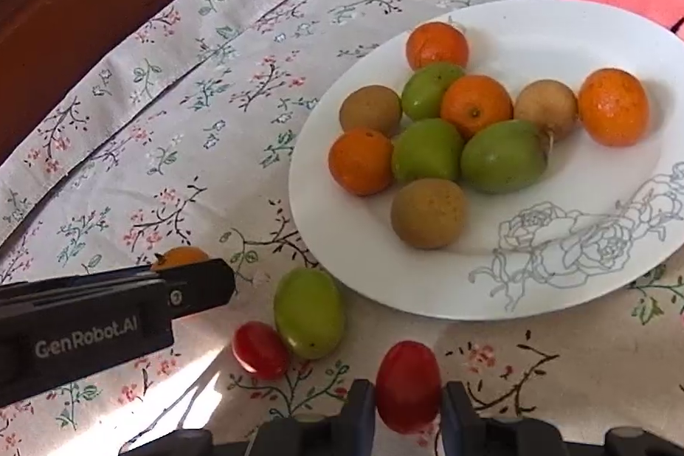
**What's the actual width across the green fruit located at (x=504, y=159)? Roughly is fine.**
approx. 36 mm

**The green fruit located at (x=504, y=159) vs the oval red tomato located at (x=409, y=372), which is nearer the lens?**
the oval red tomato

**Estimate the camera's range to the plate. Roughly is fine.**
approx. 202 mm

